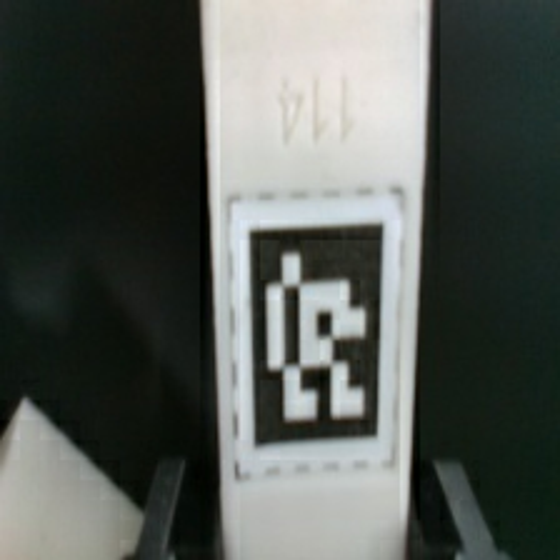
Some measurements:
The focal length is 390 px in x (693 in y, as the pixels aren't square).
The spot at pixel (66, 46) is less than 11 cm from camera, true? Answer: Yes
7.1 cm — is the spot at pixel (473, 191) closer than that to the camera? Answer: No
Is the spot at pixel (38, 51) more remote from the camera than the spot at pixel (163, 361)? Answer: No
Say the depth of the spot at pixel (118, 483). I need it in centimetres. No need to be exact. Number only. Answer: 9
